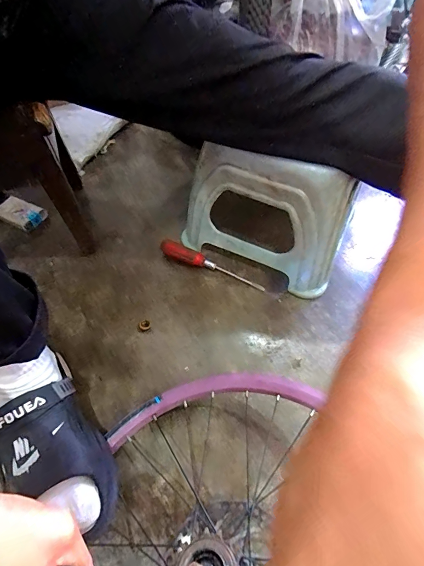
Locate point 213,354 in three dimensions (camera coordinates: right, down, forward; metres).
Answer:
(0.002, 0.110, 0.549)

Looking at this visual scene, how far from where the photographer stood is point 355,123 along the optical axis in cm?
44.3

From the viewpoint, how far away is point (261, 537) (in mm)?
412

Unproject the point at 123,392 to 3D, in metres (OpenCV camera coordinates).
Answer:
(-0.127, 0.157, 0.509)

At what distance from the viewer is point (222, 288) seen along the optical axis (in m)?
0.62

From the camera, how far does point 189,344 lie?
55.7 centimetres

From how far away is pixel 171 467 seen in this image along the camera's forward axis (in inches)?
17.95

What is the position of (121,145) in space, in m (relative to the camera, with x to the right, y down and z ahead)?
(-0.218, -0.333, 0.855)

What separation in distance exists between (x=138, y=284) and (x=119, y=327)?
89mm

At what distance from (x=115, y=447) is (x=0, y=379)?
161 millimetres

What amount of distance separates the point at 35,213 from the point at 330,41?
615mm

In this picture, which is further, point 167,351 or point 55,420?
point 167,351

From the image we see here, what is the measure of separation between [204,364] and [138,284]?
18.8 centimetres

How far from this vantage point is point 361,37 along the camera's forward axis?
595 millimetres

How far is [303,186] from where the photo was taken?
0.48m

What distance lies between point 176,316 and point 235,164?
0.26 m

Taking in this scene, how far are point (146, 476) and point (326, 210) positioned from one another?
0.42 m

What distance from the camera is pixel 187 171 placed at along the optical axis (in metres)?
0.81

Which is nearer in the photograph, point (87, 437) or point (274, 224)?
point (87, 437)

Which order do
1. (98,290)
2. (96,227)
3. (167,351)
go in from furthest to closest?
(96,227)
(98,290)
(167,351)

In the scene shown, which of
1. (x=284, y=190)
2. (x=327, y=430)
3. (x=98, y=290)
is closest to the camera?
(x=327, y=430)

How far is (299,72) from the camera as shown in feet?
1.44

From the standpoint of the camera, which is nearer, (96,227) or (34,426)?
(34,426)
